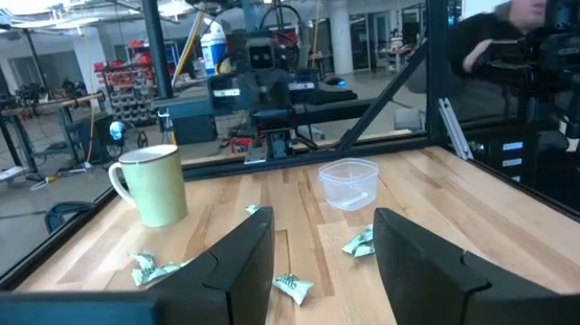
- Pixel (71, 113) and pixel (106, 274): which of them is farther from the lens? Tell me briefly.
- Pixel (71, 113).
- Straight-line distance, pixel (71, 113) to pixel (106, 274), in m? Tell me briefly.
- Straight line: 3.41 meters.
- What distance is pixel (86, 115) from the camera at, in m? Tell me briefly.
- Roughly 3.19 meters.
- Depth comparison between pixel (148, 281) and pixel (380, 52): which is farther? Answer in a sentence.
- Pixel (380, 52) is farther.
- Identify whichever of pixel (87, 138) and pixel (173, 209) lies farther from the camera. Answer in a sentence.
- Pixel (87, 138), it's more distant.
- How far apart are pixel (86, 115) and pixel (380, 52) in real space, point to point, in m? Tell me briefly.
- Roughly 2.82 meters.
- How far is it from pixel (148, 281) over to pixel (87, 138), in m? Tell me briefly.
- Roughly 3.22 meters.
